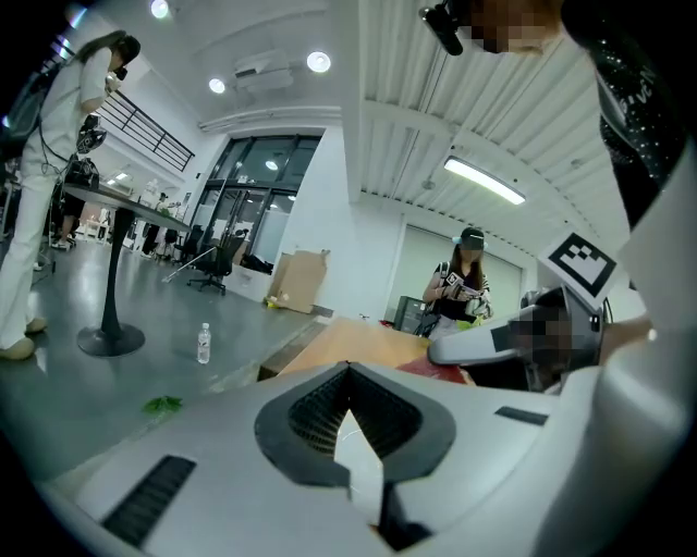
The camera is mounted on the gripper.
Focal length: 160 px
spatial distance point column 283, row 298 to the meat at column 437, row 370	3.2 m
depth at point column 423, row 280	3.2 m
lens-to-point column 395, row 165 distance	2.2 m
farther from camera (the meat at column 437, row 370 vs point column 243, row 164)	Point column 243, row 164
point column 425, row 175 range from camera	2.2 m
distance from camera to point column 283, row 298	3.0 m
